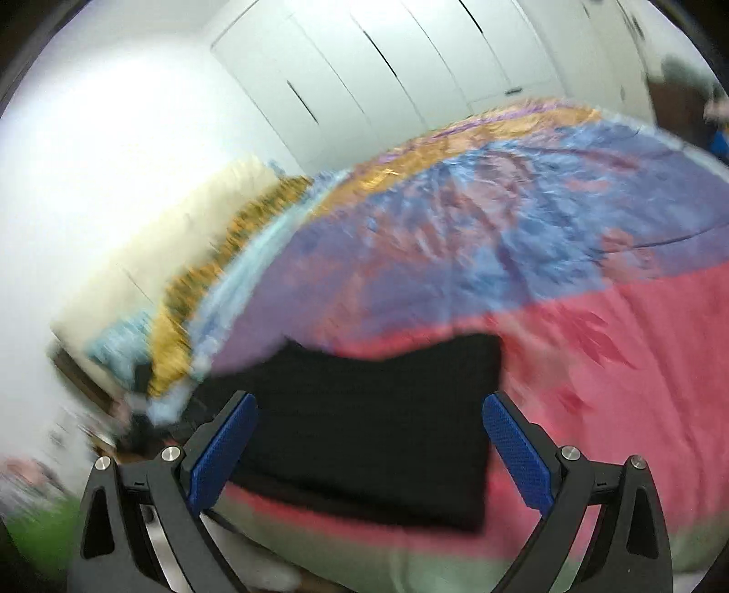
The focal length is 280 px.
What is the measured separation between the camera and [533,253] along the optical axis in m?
0.322

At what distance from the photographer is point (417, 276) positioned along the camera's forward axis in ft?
1.436

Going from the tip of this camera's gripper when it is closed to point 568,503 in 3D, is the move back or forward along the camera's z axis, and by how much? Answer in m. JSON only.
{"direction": "back", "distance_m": 0.085}

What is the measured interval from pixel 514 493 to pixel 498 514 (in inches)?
0.73

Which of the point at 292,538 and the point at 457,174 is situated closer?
the point at 292,538

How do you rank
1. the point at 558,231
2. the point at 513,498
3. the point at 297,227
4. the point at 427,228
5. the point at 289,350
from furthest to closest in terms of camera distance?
the point at 297,227 → the point at 427,228 → the point at 289,350 → the point at 558,231 → the point at 513,498

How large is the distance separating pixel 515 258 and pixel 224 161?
199.2 cm

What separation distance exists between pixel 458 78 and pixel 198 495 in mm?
2350

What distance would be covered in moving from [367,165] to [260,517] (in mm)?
1542

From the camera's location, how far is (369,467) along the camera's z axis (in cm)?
22.6

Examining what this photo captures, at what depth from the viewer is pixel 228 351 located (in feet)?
2.104

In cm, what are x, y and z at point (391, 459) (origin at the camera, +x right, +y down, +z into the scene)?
(2.0, 12.8, 22.4)

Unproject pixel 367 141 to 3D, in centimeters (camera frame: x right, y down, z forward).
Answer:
(-1.4, -141.7, 202.7)

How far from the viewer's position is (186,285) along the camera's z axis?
904 mm

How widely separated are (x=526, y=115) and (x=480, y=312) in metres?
1.040

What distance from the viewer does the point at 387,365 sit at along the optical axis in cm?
31.3

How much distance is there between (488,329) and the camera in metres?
0.292

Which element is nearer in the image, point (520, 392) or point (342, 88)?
point (520, 392)

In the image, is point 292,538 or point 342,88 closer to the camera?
point 292,538

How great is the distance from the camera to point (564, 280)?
267 millimetres

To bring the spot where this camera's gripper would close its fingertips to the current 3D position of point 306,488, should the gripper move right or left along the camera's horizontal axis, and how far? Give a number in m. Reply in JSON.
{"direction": "left", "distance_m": 0.063}

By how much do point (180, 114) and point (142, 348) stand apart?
1.673m

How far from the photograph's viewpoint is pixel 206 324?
802 millimetres

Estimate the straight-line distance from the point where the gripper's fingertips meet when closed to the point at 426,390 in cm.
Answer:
15.0

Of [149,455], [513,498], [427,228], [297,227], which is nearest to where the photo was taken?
[513,498]

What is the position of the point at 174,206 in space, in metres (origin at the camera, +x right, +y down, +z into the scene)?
(-0.981, -0.536, 1.102)

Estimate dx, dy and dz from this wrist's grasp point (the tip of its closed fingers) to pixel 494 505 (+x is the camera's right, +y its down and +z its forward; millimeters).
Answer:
(86, 97, 18)
